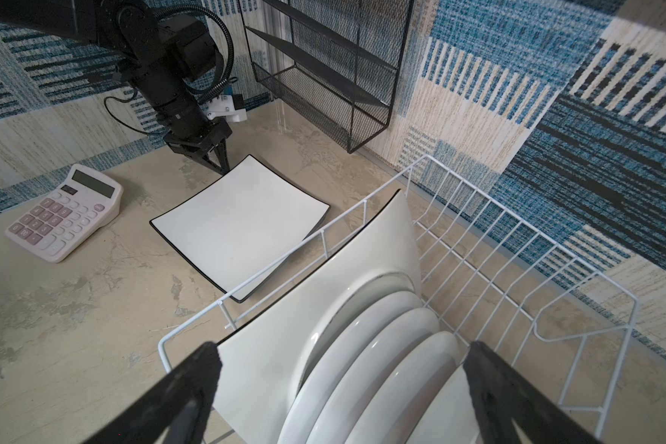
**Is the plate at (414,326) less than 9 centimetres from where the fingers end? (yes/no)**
No

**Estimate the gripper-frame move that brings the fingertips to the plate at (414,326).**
6.3 centimetres right, 9.3 centimetres down and 9.5 centimetres forward

